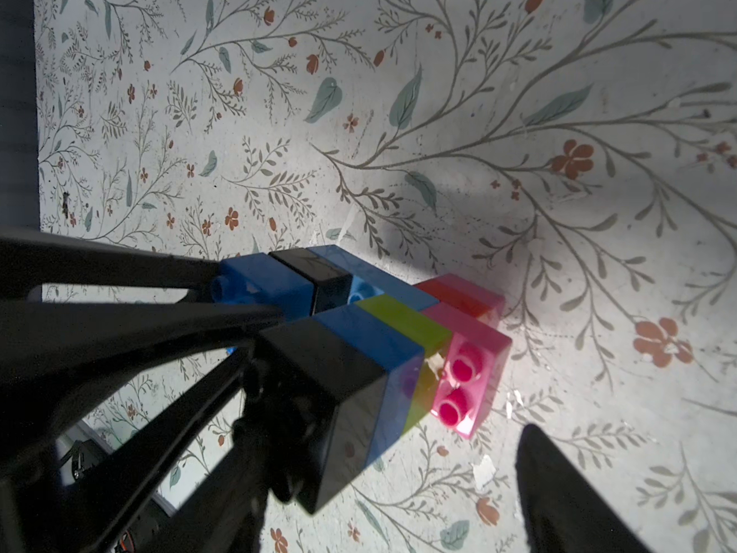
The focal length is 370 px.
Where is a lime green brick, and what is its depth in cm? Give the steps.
Pixel: (384, 308)
Opposite edges: (363, 299), (446, 349)
Size in the image = √((446 - 363)² + (349 - 299)²) = 97 px
Real size ≈ 3.2 cm
Distance = focal length × real size / size in the image = 370 × 3.2 / 97 = 12.2 cm
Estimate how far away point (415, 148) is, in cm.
20.2
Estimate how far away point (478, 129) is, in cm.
18.2
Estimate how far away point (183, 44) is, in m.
0.316
